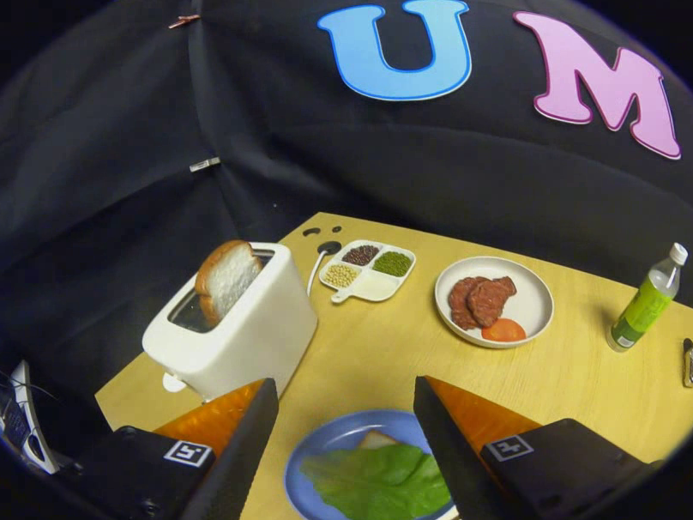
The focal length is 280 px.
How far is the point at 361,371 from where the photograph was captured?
0.342 metres

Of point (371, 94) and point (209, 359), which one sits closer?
point (209, 359)

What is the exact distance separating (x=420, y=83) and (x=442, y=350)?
54.0 cm

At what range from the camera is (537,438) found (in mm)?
57

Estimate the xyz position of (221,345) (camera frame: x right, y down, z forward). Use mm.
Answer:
(-114, 87, 227)

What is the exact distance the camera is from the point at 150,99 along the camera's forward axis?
54.6cm

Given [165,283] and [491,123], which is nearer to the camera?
[491,123]

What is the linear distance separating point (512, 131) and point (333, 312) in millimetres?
493

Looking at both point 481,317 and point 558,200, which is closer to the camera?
point 481,317

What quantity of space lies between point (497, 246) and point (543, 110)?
36.0 centimetres

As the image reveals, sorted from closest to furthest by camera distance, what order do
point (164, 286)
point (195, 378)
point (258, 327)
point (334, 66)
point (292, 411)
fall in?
point (195, 378), point (258, 327), point (292, 411), point (334, 66), point (164, 286)

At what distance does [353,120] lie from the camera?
22.24 inches

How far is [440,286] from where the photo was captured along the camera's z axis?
0.432m

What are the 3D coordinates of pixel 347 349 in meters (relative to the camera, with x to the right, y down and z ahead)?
(0.002, 0.144, 0.377)

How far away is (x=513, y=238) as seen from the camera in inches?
20.98

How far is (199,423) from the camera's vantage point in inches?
3.26

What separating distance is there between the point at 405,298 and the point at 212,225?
0.701 m

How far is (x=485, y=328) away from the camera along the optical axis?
1.171 feet

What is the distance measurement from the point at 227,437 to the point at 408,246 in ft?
1.741

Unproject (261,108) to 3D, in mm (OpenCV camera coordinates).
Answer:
(-242, -499, 667)

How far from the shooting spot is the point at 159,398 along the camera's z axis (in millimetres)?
324

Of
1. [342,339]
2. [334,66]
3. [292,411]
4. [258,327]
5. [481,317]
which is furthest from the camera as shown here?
[334,66]

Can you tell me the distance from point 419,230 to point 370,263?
0.733 ft
